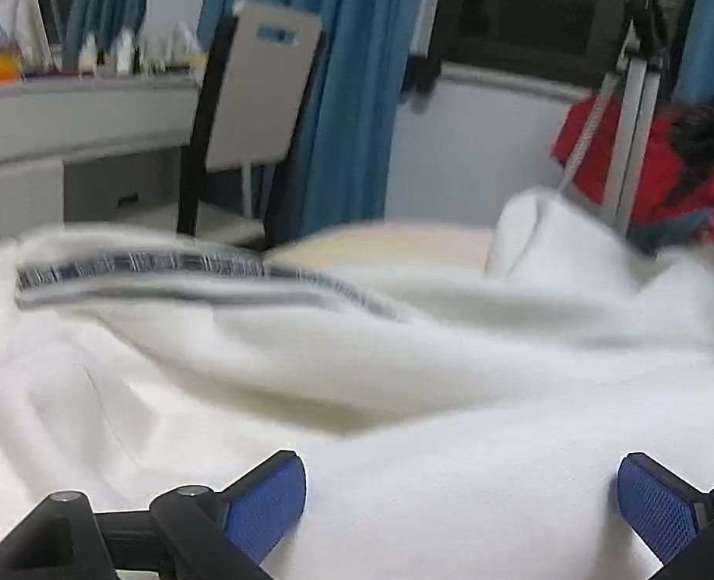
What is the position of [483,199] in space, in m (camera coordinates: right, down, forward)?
(0.377, -0.274, 1.726)

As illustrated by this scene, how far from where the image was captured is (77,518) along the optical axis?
0.08 m

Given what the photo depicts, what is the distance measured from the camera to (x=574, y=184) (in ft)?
4.34

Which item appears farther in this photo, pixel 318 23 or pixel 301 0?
pixel 301 0

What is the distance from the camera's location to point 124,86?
114.3 cm

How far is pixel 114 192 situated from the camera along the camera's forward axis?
1682 millimetres

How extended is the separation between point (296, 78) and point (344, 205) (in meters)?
0.55

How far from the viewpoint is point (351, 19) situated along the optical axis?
5.389 feet

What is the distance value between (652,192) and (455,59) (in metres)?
0.82

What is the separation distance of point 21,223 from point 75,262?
79.4 cm

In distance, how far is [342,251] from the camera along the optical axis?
55.8 centimetres

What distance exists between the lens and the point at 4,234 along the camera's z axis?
0.94m

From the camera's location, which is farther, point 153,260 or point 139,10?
point 139,10

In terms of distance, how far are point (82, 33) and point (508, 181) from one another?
132.8cm

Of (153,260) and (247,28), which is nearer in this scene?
(153,260)

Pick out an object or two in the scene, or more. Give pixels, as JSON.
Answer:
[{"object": "white sweatshirt", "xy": [427, 402]}, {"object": "dark striped band", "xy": [163, 274]}]

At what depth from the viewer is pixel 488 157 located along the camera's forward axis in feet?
5.54

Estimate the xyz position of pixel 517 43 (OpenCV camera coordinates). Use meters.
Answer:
(0.469, -0.772, 1.660)
